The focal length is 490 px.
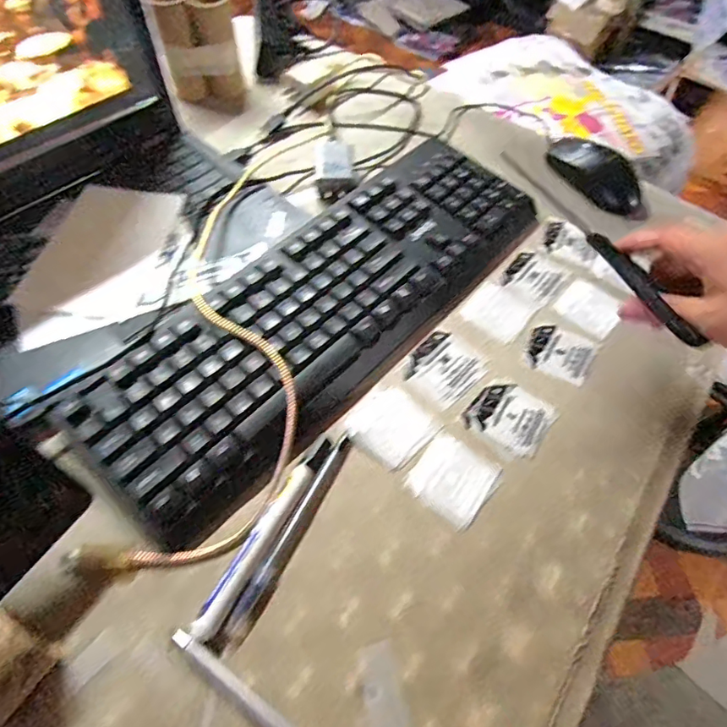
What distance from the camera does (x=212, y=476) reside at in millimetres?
324

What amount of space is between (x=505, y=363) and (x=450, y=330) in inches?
2.10

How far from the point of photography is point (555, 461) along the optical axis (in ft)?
1.168

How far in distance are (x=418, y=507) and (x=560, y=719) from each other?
0.450 feet

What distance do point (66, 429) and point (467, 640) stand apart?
0.288 metres

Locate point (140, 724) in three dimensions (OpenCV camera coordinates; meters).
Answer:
(-0.120, 0.194, 0.266)

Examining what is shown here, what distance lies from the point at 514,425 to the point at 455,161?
0.279m

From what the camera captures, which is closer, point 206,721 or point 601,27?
point 206,721

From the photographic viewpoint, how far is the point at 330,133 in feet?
1.781

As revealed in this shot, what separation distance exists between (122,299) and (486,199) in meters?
0.340

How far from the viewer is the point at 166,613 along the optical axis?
0.968 ft

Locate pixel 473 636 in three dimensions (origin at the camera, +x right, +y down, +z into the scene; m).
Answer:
(0.065, 0.162, 0.292)

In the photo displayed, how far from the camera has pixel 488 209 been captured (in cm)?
46.8

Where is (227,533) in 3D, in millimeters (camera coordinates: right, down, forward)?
(-88, 110, 319)

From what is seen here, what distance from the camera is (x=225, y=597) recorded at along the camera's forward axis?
0.949 feet

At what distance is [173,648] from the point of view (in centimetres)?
28.5

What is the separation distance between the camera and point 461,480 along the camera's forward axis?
0.346 meters

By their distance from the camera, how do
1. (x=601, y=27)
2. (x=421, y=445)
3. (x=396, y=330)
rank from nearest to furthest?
(x=421, y=445) → (x=396, y=330) → (x=601, y=27)

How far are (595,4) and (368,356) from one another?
2321 millimetres

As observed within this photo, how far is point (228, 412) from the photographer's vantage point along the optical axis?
34.2 cm

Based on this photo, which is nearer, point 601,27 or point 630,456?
point 630,456

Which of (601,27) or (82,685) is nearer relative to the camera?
(82,685)

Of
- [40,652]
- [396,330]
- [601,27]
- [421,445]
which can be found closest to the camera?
[40,652]
